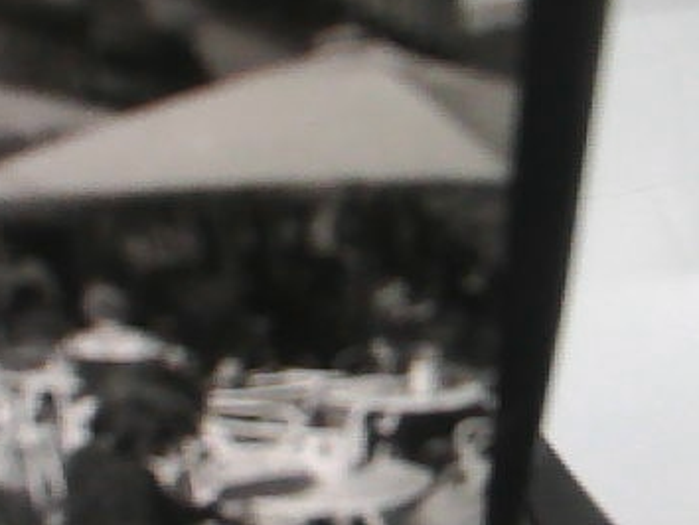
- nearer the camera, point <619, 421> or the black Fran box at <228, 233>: The black Fran box at <228, 233>.
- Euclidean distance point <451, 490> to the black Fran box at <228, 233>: 2 cm.
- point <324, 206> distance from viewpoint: 5 cm.
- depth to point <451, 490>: 6 cm.
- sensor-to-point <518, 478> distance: 7 cm.
